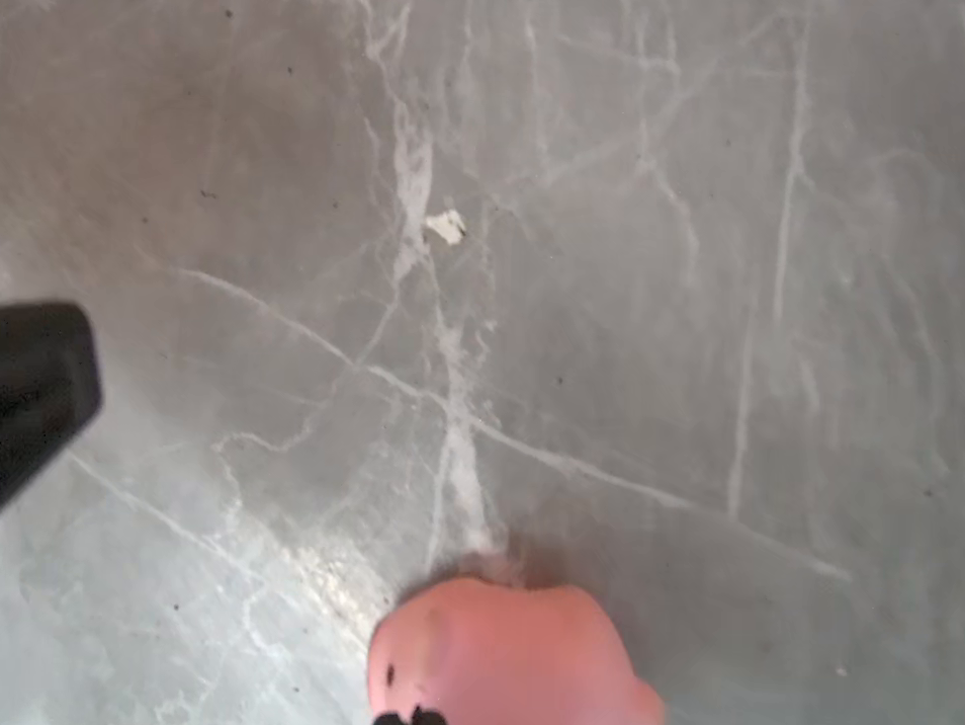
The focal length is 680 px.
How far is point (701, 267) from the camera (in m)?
0.122
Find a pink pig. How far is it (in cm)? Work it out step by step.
Position in the image: (514, 661)
Endpoints: (367, 676), (661, 702)
Apparent size = √((661 - 367)² + (702 - 676)²) = 295 px
Physical size ≈ 5.2 cm
Distance = focal length × physical size / apparent size = 680 × 5.2 / 295 = 12.0 cm
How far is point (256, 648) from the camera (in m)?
0.142
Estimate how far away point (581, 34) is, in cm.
12.6
